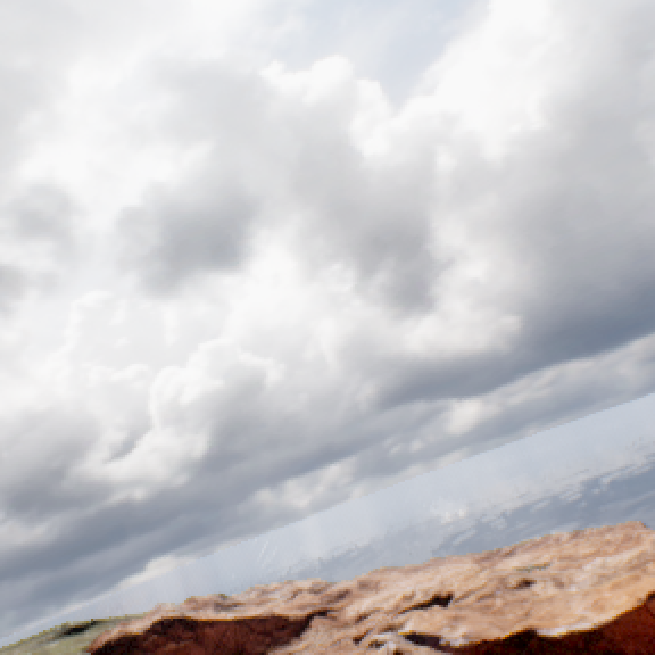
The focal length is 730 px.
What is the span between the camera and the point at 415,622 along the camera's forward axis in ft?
244

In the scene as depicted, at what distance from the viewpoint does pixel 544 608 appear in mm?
75754

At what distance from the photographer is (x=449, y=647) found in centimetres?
6991

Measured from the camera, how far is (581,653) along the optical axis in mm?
66634

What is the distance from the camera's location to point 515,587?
268 ft

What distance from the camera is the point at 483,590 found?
3226 inches

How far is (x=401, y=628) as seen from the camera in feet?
246
